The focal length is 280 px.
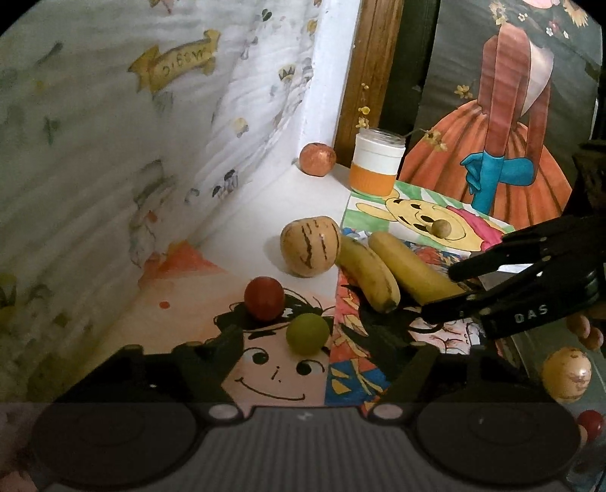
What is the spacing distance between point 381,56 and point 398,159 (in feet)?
0.702

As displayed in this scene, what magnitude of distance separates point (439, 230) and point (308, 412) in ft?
1.213

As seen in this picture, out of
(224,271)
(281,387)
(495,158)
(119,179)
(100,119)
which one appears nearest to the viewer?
(100,119)

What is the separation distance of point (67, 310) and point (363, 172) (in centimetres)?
42.8

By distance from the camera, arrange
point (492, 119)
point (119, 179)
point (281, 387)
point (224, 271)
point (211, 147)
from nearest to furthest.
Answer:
1. point (119, 179)
2. point (281, 387)
3. point (211, 147)
4. point (224, 271)
5. point (492, 119)

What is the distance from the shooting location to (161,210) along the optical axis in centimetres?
14.6

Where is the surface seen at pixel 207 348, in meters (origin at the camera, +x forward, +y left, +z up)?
(0.098, 0.037, -0.033)

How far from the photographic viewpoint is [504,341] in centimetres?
21.1

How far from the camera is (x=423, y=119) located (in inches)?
24.68

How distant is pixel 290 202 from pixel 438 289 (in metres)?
0.227

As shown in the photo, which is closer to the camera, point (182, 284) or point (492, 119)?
point (182, 284)

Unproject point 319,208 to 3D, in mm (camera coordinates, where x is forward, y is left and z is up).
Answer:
(371, -19, 71)

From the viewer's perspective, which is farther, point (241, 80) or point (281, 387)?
point (241, 80)

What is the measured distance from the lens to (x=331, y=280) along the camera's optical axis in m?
0.245

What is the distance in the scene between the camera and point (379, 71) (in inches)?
16.59

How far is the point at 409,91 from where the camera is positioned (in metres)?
0.596

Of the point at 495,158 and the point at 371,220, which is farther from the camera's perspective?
the point at 495,158

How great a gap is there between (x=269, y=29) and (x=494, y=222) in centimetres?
54.0

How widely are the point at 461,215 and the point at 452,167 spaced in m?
0.305

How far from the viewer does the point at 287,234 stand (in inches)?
8.97

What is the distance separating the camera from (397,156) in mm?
409

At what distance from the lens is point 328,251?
0.221 m

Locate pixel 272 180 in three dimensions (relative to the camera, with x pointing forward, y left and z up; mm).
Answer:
(419, 50, 124)
